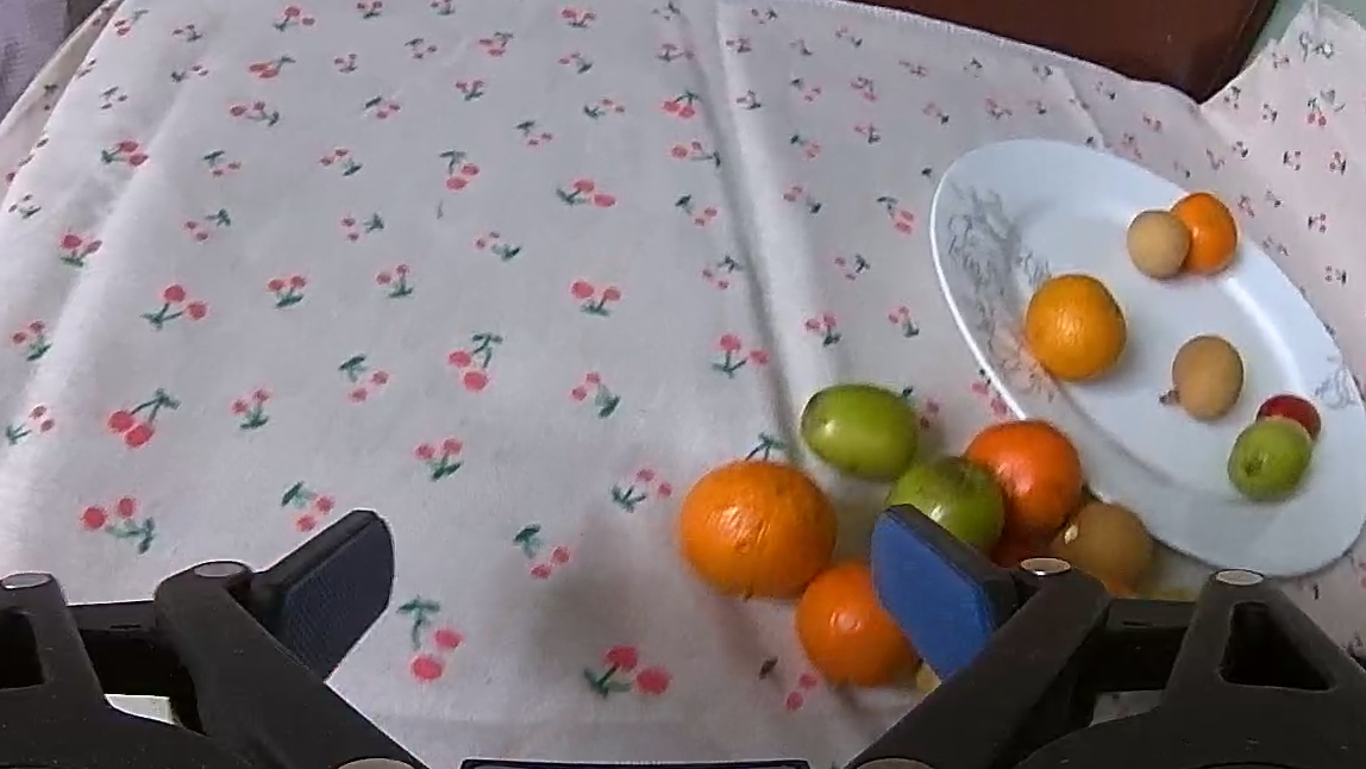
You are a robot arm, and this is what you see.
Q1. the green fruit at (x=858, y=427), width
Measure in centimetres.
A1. about 3.0 centimetres

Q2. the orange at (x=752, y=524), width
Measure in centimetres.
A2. about 3.4 centimetres

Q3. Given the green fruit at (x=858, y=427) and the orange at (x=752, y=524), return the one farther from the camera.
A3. the green fruit

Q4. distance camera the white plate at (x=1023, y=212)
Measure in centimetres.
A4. about 31.5 centimetres

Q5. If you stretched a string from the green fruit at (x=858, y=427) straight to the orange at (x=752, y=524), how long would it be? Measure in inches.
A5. about 1.8 inches

